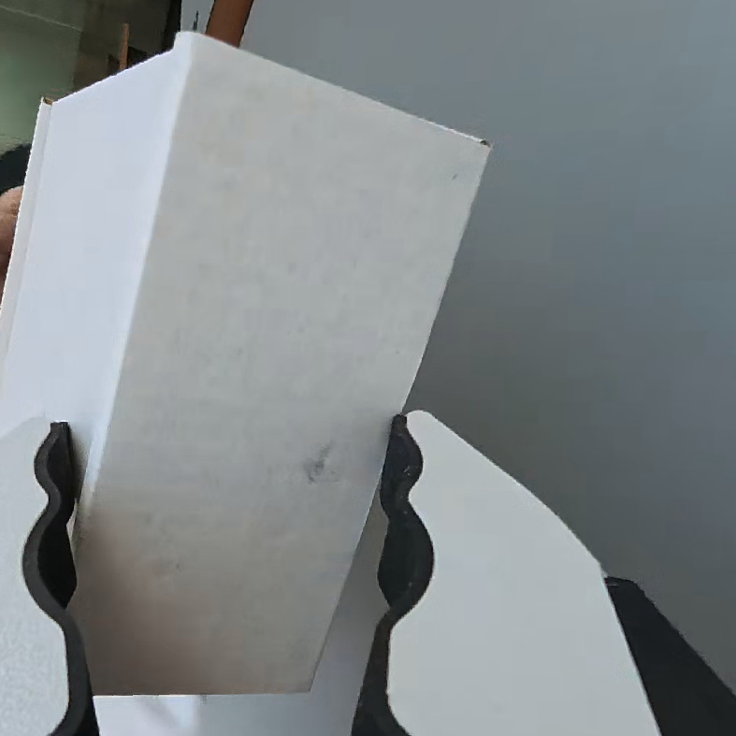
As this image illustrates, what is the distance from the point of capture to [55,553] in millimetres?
93

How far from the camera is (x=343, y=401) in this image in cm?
12.7

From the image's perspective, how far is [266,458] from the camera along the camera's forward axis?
122 mm

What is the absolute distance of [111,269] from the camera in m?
0.113

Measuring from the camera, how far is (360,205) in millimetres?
122

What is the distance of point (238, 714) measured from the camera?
0.367 metres

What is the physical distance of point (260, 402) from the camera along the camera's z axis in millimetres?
119

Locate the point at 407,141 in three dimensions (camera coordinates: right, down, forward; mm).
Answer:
(4, -33, 124)

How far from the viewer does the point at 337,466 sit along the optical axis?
0.129 metres

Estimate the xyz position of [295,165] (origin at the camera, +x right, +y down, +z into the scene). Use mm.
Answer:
(-12, -28, 115)

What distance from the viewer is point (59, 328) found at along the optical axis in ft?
0.441
